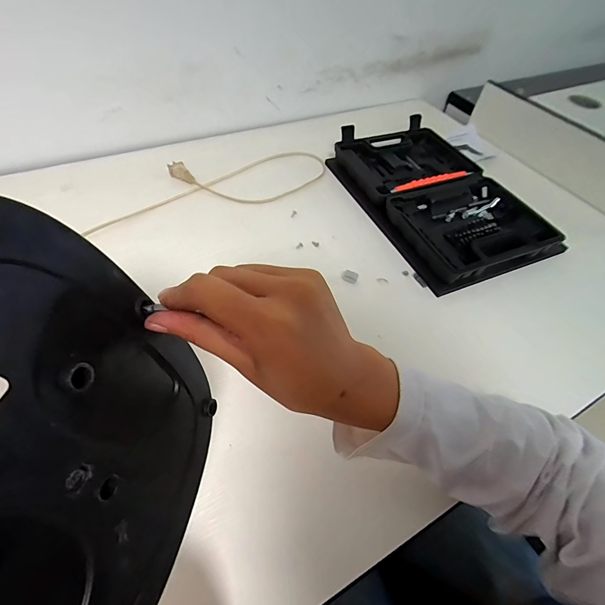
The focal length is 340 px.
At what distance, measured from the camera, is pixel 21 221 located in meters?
0.129

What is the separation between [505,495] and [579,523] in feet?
0.136

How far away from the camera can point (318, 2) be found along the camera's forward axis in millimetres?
590

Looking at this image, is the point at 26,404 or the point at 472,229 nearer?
the point at 26,404

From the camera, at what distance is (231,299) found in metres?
0.155

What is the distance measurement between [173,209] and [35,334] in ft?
1.418

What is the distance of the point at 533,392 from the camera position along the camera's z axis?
868mm

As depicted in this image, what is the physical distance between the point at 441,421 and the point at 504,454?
61mm

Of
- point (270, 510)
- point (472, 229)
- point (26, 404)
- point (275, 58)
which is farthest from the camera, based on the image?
point (275, 58)

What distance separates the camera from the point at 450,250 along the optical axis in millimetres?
461

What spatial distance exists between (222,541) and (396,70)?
917mm

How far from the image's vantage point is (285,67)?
63.5 cm

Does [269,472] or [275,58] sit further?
[275,58]

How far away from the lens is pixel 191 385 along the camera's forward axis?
0.755ft

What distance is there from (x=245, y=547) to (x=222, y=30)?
0.732 m

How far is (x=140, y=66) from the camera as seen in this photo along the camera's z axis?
61.0 centimetres

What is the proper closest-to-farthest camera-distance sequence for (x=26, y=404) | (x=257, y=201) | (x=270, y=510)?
(x=26, y=404) → (x=270, y=510) → (x=257, y=201)

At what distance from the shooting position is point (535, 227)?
523 millimetres

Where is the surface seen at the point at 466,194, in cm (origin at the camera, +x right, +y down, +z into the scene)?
(27.0, -17.8, 55.2)

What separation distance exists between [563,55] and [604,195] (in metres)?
0.241

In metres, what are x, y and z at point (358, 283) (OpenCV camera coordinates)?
(0.075, -0.025, 0.454)

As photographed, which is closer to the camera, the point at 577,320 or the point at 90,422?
the point at 90,422

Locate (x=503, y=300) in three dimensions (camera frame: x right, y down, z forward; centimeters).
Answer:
(46.9, -0.6, 78.4)
